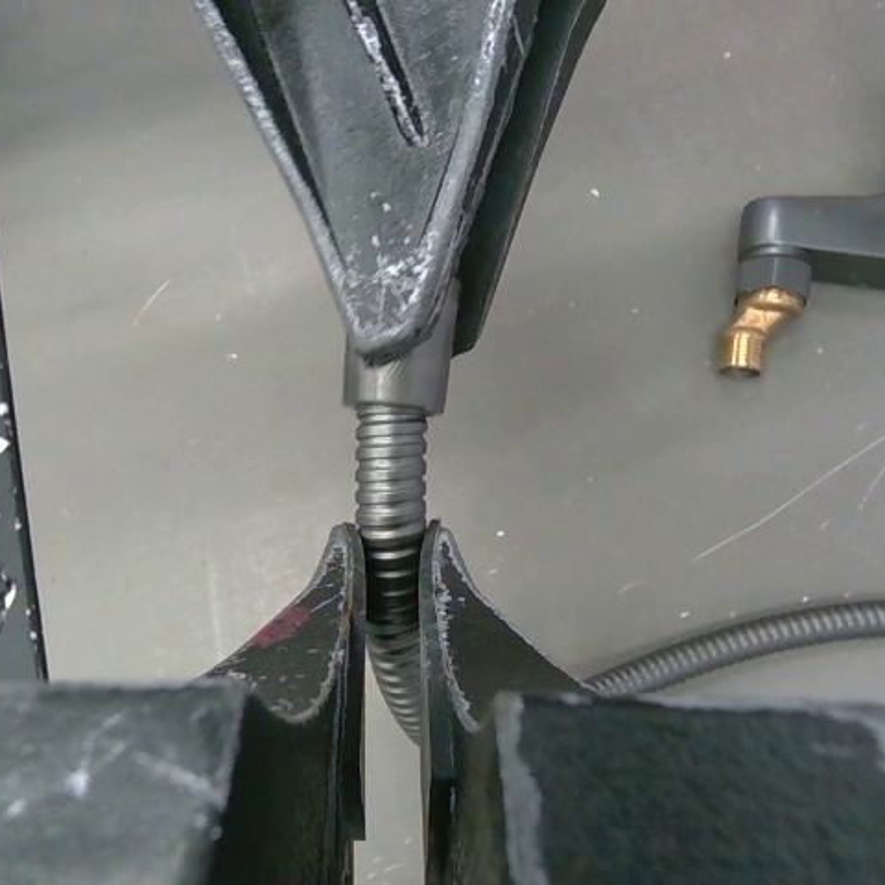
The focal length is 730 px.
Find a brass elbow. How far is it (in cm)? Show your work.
Location: (766, 308)
Edges: (724, 374), (779, 290)
Size in pixels = √((779 - 724)² + (374 - 290)²) = 100 px
Actual size ≈ 3.9 cm
Depth = focal length · actual size / size in pixels = 730 · 3.9 / 100 = 28.5 cm
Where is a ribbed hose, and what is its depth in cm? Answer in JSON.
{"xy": [819, 625], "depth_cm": 27.7}
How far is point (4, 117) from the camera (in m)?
0.37
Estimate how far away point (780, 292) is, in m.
0.29
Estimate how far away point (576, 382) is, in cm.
31.4
